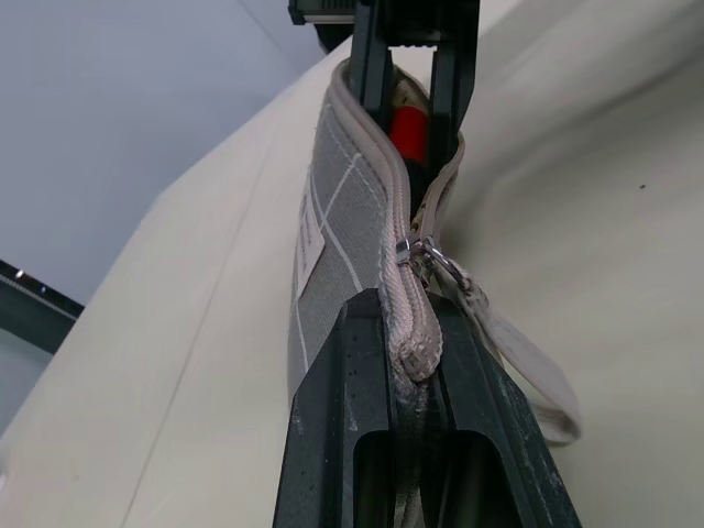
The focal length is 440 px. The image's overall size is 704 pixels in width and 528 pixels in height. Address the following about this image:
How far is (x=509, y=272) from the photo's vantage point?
0.16 meters

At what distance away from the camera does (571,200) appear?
0.17 metres

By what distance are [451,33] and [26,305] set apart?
3.100 feet

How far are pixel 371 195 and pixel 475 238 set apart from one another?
8.1 centimetres

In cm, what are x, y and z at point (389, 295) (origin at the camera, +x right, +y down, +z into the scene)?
(0.7, 0.5, 7.6)

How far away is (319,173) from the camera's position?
16.0cm

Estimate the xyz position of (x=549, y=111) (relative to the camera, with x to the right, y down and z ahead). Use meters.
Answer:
(0.096, -0.077, 0.209)

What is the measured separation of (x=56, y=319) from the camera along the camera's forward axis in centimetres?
84.1

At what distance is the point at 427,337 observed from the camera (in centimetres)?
6.6

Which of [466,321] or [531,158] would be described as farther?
[531,158]

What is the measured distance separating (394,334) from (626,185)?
0.13 meters

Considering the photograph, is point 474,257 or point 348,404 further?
point 474,257

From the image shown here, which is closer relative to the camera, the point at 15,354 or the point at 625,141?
the point at 625,141

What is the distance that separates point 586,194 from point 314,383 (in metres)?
0.14

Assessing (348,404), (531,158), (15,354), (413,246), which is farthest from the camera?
(15,354)

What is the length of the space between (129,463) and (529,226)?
277 mm

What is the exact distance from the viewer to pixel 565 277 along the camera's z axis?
0.476 feet

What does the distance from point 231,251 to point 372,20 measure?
27.8 centimetres

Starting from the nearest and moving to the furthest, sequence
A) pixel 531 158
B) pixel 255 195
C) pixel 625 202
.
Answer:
1. pixel 625 202
2. pixel 531 158
3. pixel 255 195

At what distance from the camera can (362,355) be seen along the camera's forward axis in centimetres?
6.5

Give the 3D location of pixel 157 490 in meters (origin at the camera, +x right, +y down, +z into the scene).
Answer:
(-0.107, 0.122, 0.235)

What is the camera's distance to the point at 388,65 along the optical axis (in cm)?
15.1

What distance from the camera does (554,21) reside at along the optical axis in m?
0.26
